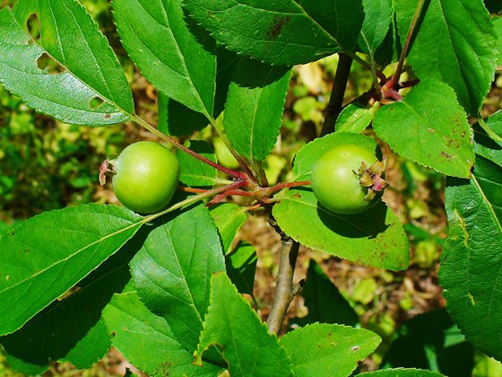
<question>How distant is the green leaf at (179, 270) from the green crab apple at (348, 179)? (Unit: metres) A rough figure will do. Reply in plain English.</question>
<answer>In the real scene, the green crab apple at (348, 179) and the green leaf at (179, 270) are separated by 0.07 metres, point to point.</answer>
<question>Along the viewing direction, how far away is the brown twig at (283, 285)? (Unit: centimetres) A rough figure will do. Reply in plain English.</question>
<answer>The distance between the lens and the brown twig at (283, 285) is 32 centimetres.</answer>
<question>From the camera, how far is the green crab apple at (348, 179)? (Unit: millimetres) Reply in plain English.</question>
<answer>The distance from the camera to the green crab apple at (348, 179) is 268 millimetres.</answer>
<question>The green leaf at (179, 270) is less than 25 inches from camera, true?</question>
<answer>yes</answer>
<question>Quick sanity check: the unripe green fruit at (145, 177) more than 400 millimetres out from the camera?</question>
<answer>no</answer>
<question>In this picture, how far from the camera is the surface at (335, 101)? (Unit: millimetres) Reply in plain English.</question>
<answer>In this image, the depth of the surface at (335, 101) is roughly 313 millimetres.</answer>
